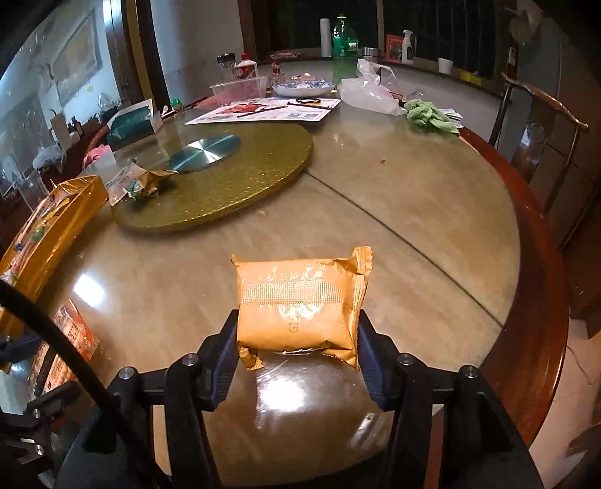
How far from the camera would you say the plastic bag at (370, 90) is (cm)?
35.6cm.
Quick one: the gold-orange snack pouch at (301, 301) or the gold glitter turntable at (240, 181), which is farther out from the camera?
The gold glitter turntable.
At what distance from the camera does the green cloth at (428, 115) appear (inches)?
13.6in.
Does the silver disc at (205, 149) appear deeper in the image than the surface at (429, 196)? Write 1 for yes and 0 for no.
1
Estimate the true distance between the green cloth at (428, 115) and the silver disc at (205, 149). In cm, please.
41.9cm.
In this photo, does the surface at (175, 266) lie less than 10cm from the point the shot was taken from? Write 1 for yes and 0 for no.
0
